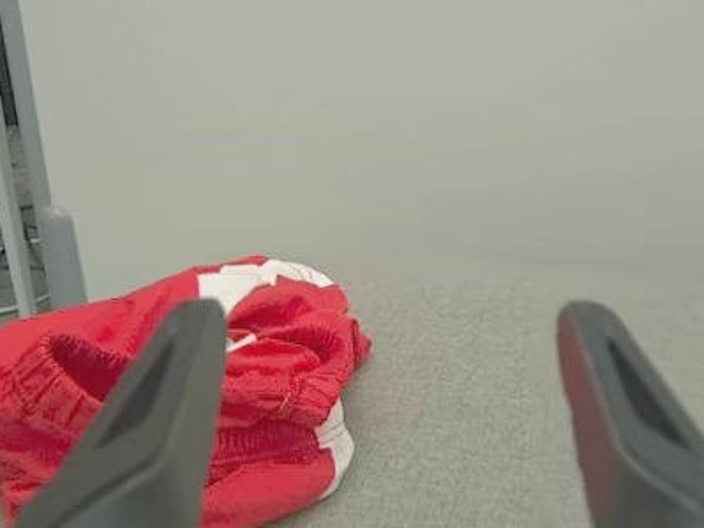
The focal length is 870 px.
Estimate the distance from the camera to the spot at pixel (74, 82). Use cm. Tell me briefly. 96.7 cm, roughly.
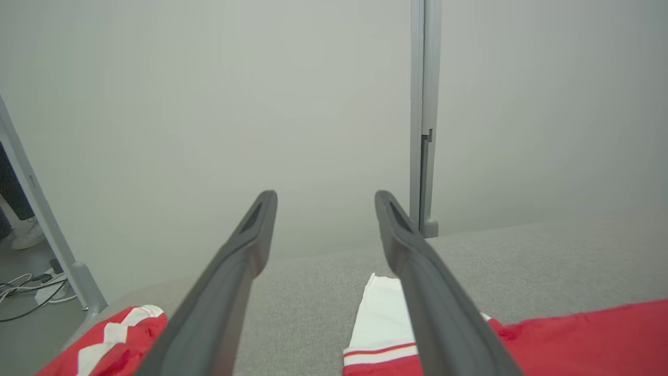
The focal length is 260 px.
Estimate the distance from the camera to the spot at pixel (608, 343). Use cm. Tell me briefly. 23.1 cm, roughly.
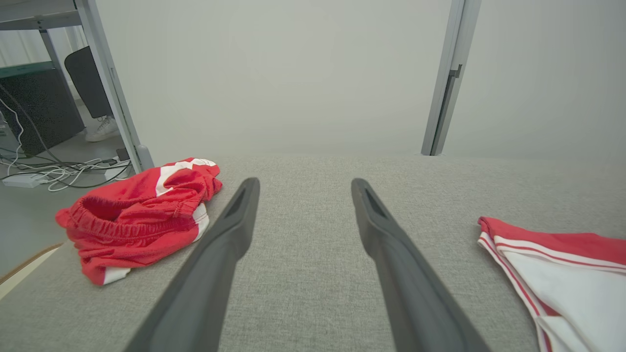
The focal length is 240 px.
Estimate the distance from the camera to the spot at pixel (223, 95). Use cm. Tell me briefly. 74.7 cm, roughly.
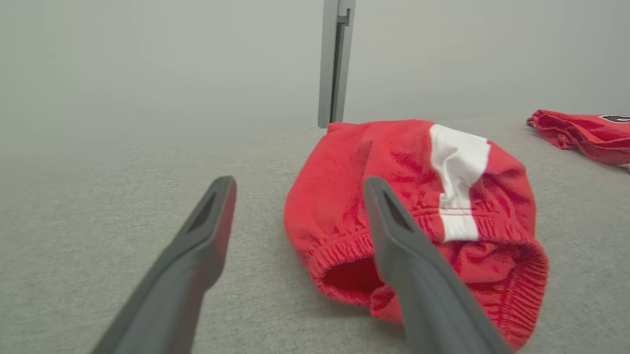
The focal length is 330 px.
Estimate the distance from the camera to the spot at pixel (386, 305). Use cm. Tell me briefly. 19.0 cm, roughly.
